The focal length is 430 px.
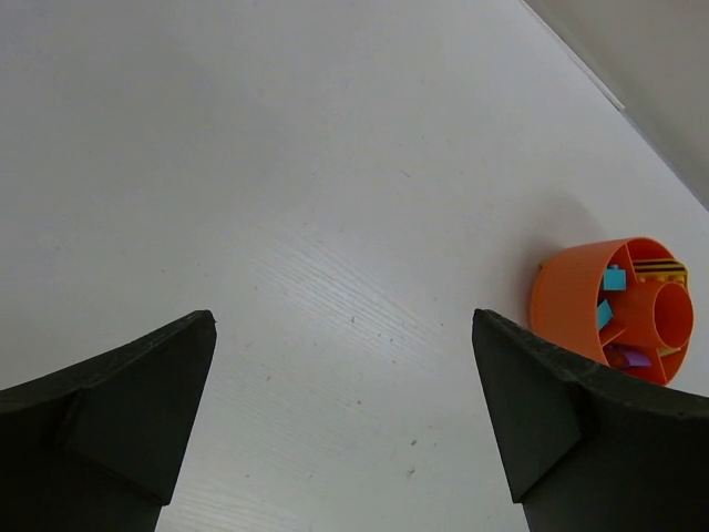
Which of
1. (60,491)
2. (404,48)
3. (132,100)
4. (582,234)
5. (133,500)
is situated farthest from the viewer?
(582,234)

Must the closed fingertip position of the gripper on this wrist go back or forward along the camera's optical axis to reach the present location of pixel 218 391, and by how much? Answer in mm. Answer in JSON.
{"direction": "forward", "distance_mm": 184}

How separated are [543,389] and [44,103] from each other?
358 mm

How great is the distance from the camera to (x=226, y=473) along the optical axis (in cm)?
33.2

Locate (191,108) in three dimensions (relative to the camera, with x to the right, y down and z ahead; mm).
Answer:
(-131, -129, 338)

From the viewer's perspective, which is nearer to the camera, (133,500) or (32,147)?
(133,500)

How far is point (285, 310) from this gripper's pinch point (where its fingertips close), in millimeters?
218

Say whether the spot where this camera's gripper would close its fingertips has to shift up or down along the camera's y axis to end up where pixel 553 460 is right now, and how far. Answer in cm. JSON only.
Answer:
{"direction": "down", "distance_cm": 2.2}

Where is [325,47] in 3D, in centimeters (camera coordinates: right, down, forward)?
(-3.0, -20.4, 39.1)

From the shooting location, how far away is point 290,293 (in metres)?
0.363

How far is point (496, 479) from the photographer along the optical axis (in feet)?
1.452

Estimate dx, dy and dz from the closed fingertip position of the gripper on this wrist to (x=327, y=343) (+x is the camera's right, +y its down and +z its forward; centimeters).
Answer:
(-2.0, 4.5, 22.4)

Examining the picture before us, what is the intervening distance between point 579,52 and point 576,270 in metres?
0.326

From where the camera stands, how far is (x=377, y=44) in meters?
0.415

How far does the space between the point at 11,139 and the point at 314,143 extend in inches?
8.52

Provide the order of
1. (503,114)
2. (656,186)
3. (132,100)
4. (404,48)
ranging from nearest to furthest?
1. (132,100)
2. (404,48)
3. (503,114)
4. (656,186)

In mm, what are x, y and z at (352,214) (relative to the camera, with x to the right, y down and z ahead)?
(-4, -52, 392)

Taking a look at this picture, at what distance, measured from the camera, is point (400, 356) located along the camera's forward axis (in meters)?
0.403

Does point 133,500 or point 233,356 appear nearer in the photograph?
point 133,500

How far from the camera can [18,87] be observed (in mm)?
292

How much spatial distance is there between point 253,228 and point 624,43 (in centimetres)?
50.7

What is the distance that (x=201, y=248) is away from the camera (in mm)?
335

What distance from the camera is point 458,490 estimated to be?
42.2 centimetres

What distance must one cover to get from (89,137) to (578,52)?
57.2 cm

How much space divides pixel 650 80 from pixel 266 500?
0.652 metres

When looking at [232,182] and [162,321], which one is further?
[232,182]

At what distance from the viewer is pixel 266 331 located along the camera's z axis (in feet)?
1.155
